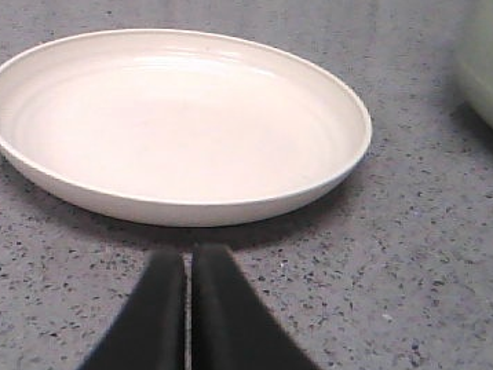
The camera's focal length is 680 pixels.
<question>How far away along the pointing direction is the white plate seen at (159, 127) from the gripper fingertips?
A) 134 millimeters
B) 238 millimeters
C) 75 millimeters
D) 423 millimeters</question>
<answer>B</answer>
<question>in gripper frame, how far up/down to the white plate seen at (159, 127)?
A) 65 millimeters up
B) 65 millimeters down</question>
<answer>B</answer>
